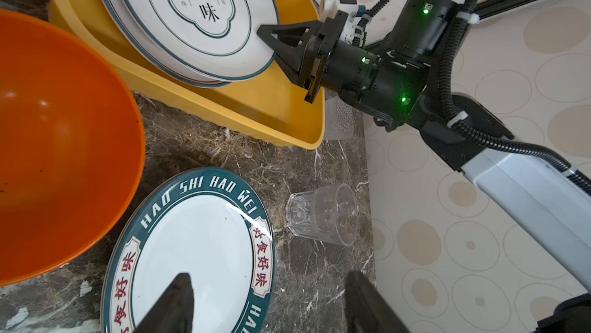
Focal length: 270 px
1. Could you work out how the green-rimmed plate at column 196, row 260 must move to reach the orange bowl at column 8, row 142, in terms of the camera's left/right, up/down and forward/back? Round it.
0.08 meters to the left, 0.12 meters up, 0.12 meters back
2. Toward which side of the frame must the orange bowl at column 8, row 142 be moved to get to the top plate at column 196, row 7? Say left or right.
Right
3. Does a 0.5 meters forward stroke of the gripper leave the fingertips short of the top plate at column 196, row 7? True or false?
False
4. is the top plate at column 196, row 7 down or up from the orange bowl at column 8, row 142 in the frame
Up
